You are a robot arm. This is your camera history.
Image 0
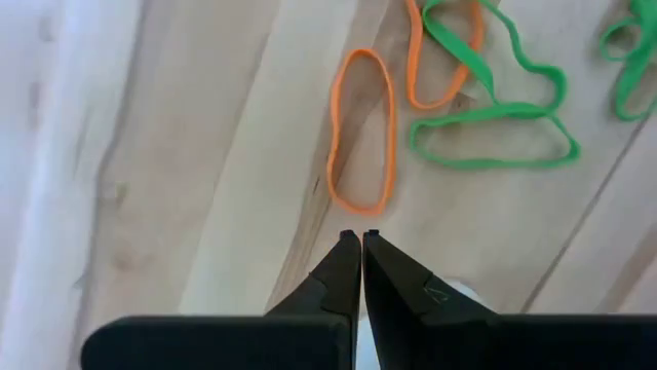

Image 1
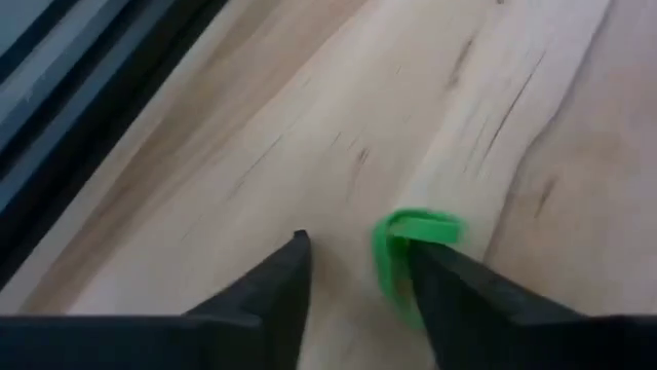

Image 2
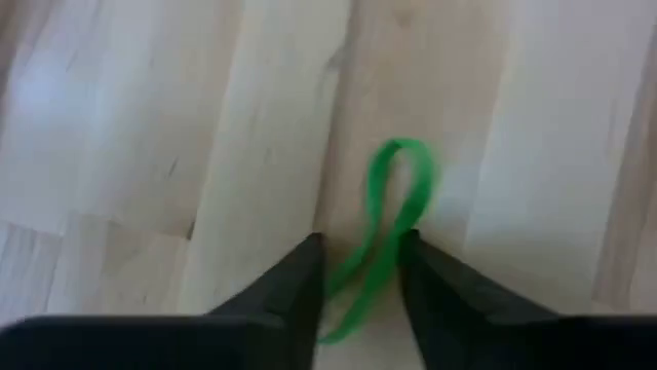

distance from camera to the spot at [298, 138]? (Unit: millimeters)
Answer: I'd say 88 mm.
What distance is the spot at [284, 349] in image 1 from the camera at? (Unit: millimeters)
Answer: Around 70 mm.
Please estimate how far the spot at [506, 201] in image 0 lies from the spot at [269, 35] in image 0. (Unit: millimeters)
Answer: Somewhere around 135 mm.
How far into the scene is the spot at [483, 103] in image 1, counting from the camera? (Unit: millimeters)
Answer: Depth: 120 mm.
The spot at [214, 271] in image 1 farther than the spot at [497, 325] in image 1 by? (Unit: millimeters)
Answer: I'd say 51 mm.
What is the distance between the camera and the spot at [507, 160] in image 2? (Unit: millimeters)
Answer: I'd estimate 87 mm.
